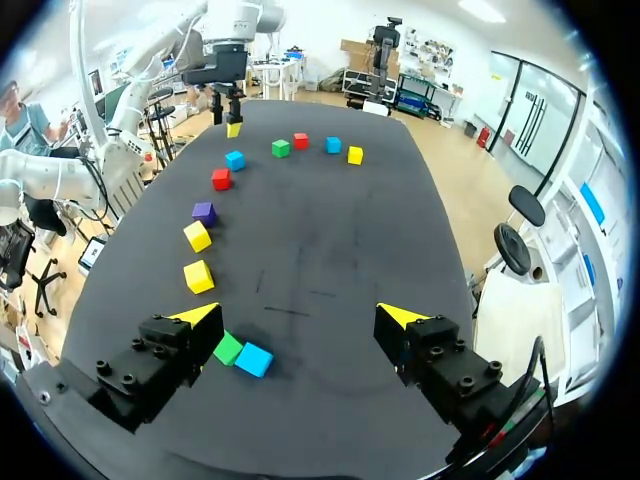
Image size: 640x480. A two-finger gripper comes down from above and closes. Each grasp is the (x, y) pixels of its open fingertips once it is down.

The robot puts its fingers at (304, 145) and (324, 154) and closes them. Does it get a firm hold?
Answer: No

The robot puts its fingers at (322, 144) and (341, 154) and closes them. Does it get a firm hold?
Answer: Yes

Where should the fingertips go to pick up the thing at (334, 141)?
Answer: [[321, 146], [344, 150]]

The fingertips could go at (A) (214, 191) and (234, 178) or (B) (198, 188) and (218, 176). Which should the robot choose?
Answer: A

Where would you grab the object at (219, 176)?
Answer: [[210, 184], [235, 182]]

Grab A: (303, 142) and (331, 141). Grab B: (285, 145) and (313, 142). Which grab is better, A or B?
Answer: B

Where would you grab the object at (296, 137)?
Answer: [[289, 144], [310, 143]]

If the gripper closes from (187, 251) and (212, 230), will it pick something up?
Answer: Yes

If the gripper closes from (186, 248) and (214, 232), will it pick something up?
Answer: Yes

